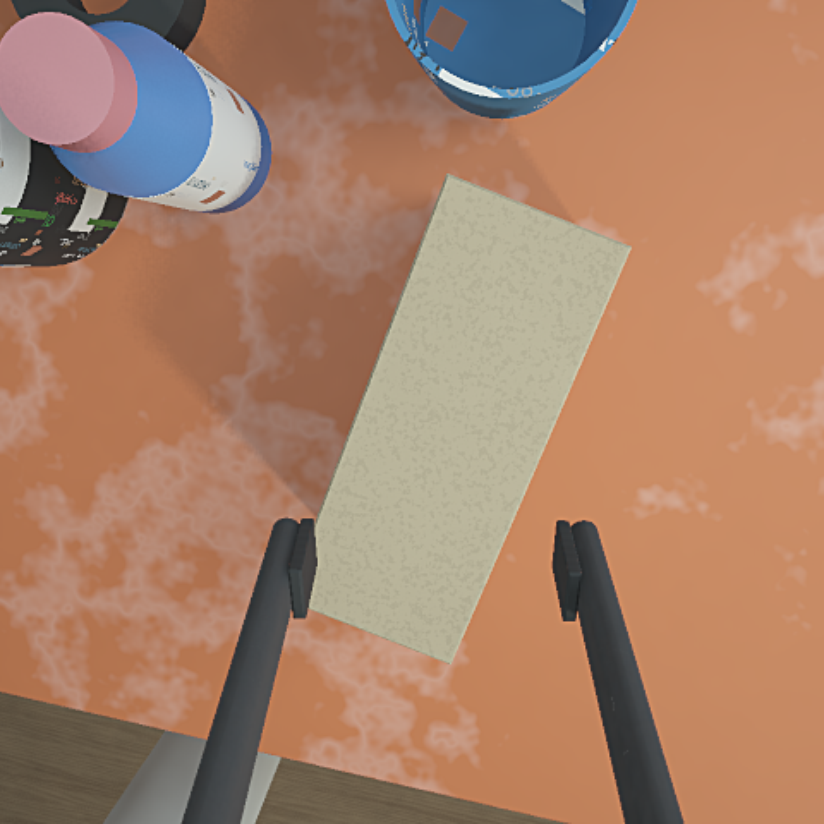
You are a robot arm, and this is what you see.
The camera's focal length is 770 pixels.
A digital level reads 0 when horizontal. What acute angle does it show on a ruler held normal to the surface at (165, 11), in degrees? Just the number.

90

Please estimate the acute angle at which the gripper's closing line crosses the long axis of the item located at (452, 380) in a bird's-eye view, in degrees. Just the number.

69

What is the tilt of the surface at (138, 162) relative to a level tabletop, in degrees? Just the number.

66

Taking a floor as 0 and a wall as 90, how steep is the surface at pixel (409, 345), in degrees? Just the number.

0

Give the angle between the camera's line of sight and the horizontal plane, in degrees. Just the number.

79

